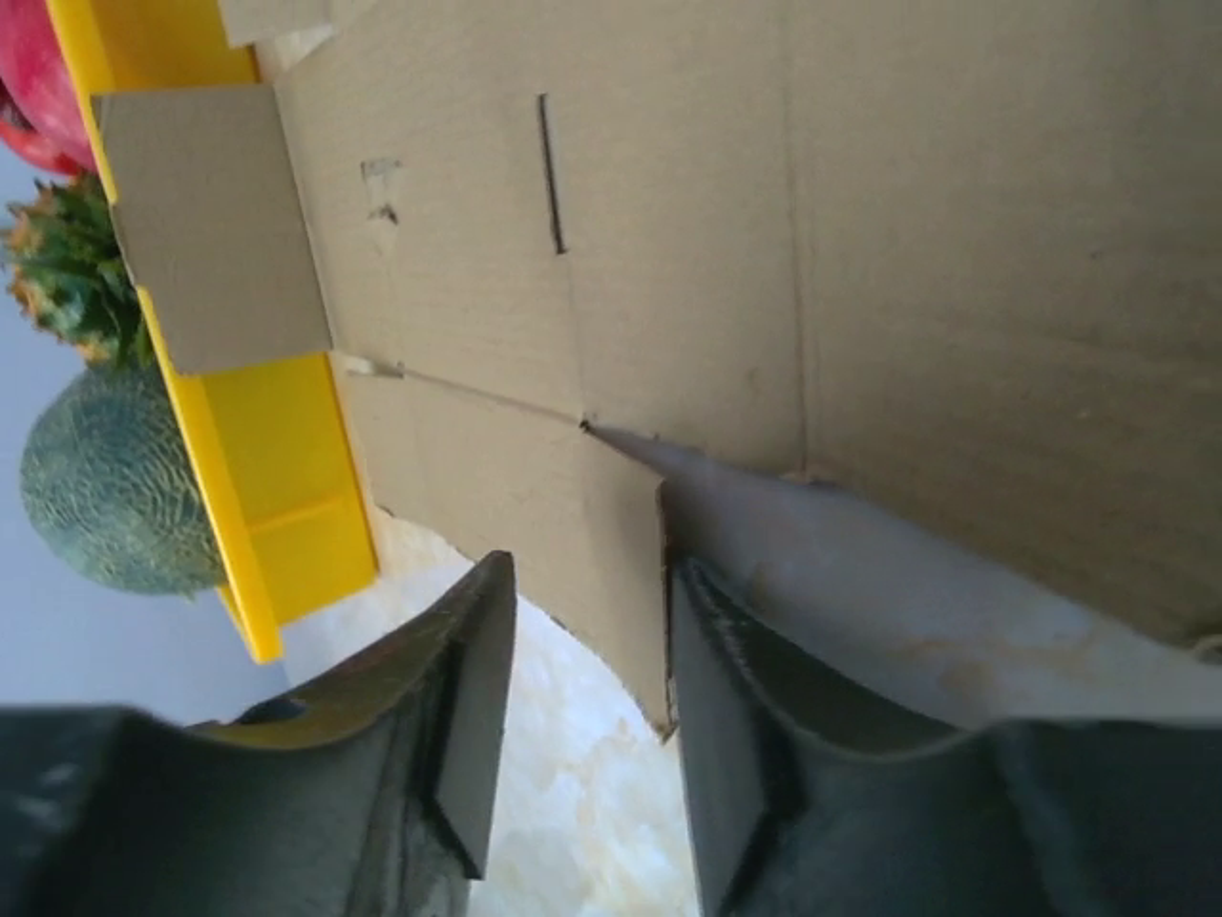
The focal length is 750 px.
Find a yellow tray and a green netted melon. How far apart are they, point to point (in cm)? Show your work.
Yellow tray: at (264, 438), depth ≈ 30.5 cm
Green netted melon: at (111, 501), depth ≈ 31.4 cm
Offset in the image plane ≈ 7.5 cm
Depth offset = 31.4 − 30.5 = 0.9 cm
Distance = √(offset in the image plane² + depth offset²) = √(7.5² + 0.9²) = 7.6 cm
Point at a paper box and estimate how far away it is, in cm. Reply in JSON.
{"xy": [898, 247], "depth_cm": 9.4}
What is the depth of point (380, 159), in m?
0.22
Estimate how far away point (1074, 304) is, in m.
0.08
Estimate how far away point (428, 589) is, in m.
0.30
